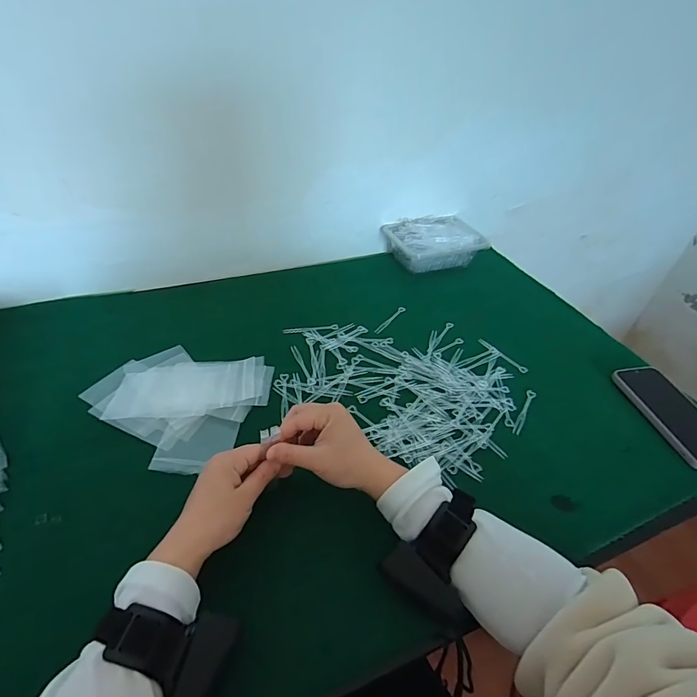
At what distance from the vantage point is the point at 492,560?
35.0cm

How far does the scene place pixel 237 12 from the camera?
0.76 m

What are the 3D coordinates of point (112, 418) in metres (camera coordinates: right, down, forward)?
(-0.277, 0.082, 0.480)

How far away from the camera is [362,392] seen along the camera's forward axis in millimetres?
545

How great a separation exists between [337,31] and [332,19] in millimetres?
22

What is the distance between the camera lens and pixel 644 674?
9.67 inches

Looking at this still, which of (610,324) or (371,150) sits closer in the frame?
(371,150)

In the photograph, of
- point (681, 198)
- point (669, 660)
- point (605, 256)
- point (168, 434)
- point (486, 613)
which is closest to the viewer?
point (669, 660)

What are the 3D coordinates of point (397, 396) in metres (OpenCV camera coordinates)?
(0.065, 0.064, 0.543)

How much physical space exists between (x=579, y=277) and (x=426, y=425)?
3.152 ft

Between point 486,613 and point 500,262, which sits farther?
point 500,262

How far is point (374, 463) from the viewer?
392 millimetres

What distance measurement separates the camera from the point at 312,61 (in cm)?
79.4

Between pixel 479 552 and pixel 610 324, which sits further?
pixel 610 324

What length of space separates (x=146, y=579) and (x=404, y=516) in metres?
0.22

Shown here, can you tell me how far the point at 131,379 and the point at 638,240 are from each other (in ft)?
4.09

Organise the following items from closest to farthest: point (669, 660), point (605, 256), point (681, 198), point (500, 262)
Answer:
point (669, 660) → point (500, 262) → point (681, 198) → point (605, 256)

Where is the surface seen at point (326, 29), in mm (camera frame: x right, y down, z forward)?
(-41, -604, 774)

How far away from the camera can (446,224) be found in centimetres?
79.4

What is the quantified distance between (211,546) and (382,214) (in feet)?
2.13

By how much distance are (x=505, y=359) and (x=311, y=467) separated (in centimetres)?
36.0

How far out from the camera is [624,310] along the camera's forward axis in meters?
1.34

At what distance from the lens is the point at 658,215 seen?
1.03 metres
